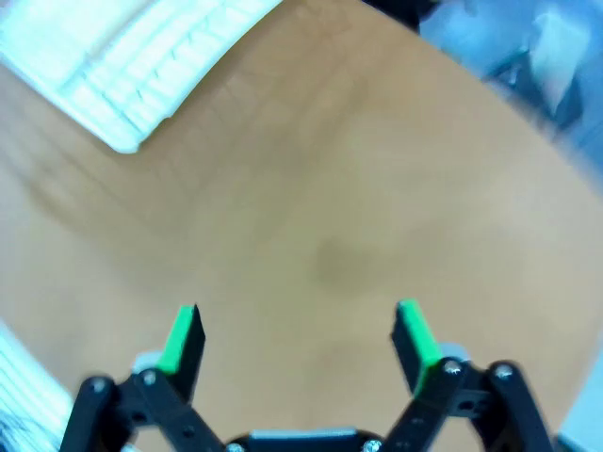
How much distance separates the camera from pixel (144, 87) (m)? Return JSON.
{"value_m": 0.352}
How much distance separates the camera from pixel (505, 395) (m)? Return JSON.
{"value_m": 0.080}
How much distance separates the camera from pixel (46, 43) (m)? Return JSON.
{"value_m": 0.364}
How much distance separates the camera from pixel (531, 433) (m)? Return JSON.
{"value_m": 0.065}
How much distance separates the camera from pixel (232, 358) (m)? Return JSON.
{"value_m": 0.322}
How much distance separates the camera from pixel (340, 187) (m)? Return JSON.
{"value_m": 0.339}
